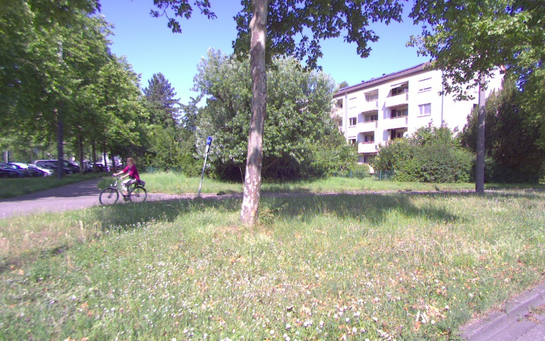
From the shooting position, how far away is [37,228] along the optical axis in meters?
8.36

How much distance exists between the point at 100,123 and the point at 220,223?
30.6 meters

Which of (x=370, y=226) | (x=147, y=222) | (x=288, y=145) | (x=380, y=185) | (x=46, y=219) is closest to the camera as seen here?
(x=370, y=226)

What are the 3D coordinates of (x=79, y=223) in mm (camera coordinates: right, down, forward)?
(-4427, 1185, 8731)

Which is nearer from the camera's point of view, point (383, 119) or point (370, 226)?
point (370, 226)

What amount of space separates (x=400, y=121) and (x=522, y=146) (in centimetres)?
1399

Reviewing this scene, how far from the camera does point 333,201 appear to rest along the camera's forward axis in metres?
13.4

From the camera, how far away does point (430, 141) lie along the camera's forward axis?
1377 inches

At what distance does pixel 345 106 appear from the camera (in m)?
54.6

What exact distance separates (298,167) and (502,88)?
24.4m

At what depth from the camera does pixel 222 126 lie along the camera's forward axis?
2359 centimetres

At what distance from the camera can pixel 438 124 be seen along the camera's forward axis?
39086 millimetres

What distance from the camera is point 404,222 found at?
8780 mm

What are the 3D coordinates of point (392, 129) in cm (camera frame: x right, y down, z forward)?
(1555, -510, 4623)

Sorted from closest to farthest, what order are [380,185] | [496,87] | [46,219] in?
[46,219], [380,185], [496,87]

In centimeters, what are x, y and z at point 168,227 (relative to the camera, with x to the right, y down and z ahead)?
(-229, 121, 822)

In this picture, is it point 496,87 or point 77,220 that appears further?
point 496,87

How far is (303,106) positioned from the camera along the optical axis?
79.4ft

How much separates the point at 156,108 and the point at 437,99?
44956 mm

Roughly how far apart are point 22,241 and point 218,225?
3.50m

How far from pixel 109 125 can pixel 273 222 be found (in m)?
28.8

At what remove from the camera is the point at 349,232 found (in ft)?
24.0

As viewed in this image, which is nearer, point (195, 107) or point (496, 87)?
point (195, 107)
